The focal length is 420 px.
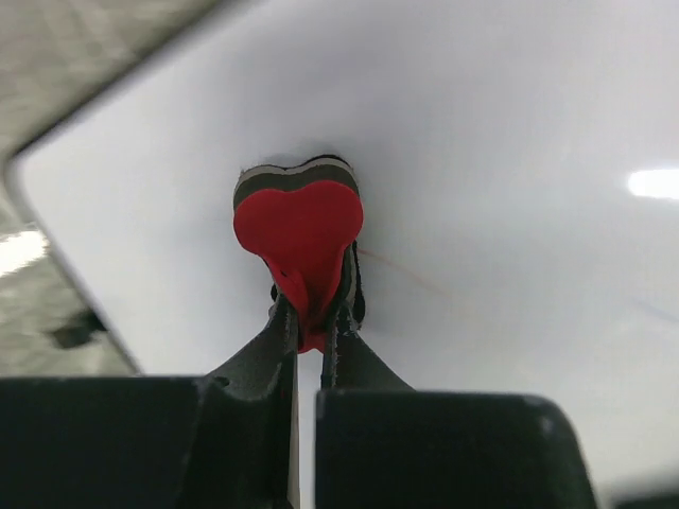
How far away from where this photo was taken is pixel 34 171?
0.714 feet

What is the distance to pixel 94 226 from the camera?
9.00 inches

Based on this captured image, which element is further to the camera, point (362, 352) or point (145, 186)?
point (145, 186)

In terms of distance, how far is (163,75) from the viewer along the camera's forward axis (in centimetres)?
19.9

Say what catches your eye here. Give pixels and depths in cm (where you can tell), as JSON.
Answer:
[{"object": "faint reddish stroke", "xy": [408, 274]}, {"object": "red eraser", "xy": [299, 217], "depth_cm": 11.4}]

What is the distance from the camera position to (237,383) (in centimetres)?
7.4

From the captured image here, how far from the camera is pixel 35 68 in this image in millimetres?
210

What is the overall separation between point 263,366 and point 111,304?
198 millimetres

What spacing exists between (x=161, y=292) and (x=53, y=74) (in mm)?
127

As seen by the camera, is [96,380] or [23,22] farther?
[23,22]

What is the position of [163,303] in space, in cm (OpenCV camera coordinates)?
(-10.2, 2.7, 24.3)

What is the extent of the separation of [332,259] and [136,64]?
0.605 ft

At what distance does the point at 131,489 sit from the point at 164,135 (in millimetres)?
212

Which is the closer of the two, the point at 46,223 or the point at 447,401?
the point at 447,401

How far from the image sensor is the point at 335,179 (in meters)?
0.11

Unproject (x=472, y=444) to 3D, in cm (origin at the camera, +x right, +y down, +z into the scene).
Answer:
(1.0, 1.4, 3.0)

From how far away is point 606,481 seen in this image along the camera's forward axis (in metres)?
0.23

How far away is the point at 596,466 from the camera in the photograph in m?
0.23
